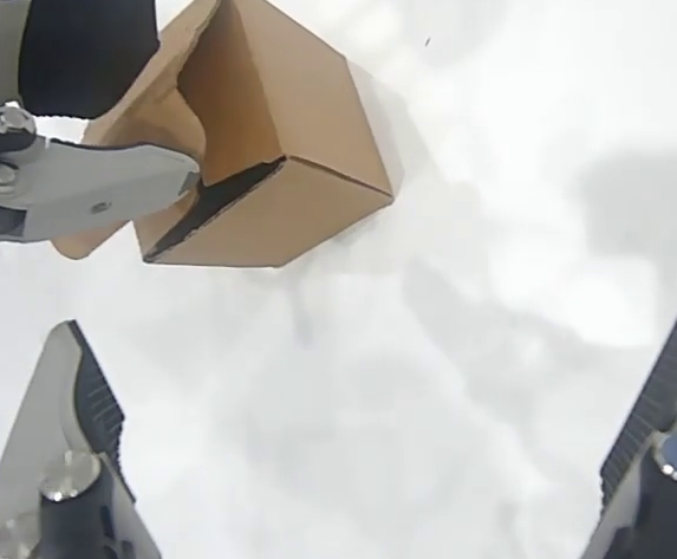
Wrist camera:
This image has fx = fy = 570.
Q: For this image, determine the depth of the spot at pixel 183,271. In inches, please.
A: 13.2 in
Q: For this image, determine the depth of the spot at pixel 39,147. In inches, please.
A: 5.3 in
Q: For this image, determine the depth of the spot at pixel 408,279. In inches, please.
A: 10.1 in
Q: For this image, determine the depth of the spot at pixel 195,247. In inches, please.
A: 8.8 in
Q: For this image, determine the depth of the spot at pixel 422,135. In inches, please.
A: 9.9 in
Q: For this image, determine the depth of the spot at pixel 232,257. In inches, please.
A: 9.5 in
